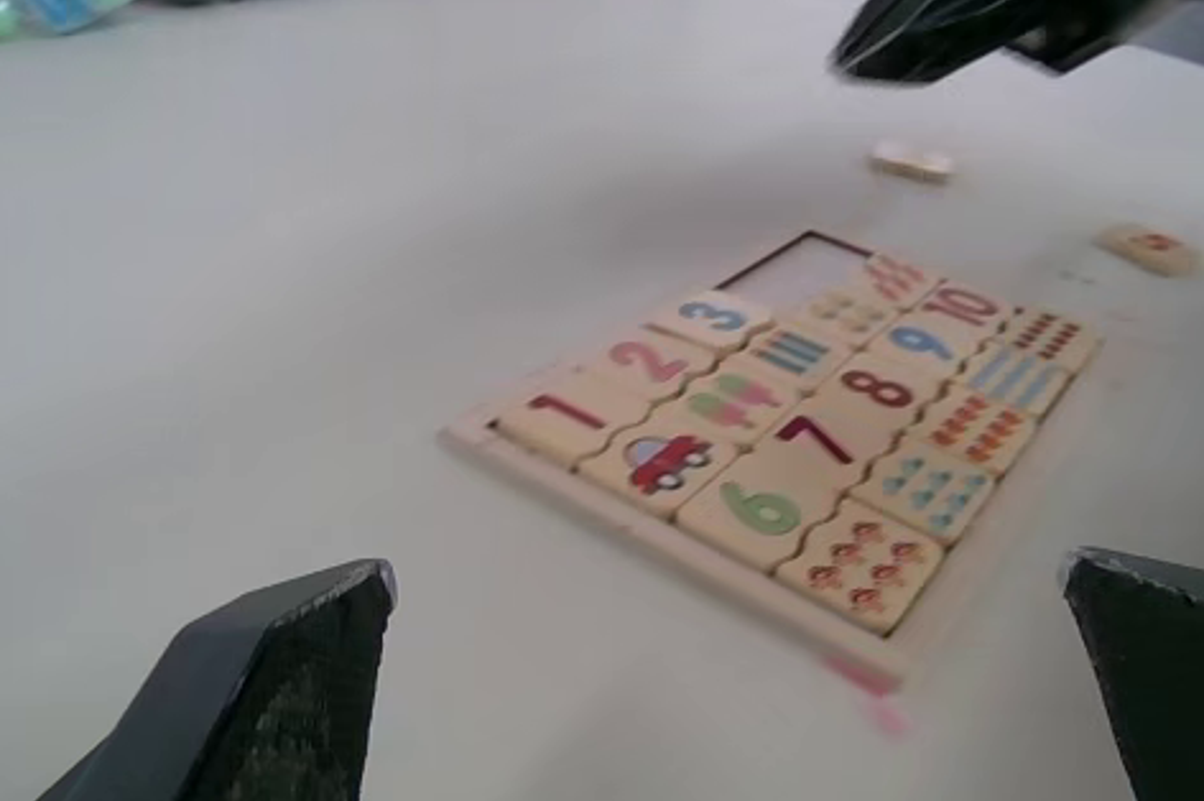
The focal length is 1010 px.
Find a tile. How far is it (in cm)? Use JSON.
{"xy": [924, 485], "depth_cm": 25.9}
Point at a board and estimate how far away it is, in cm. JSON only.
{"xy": [832, 452], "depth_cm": 26.5}
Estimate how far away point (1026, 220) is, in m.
0.432
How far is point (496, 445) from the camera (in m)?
0.255
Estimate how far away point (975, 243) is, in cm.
40.5
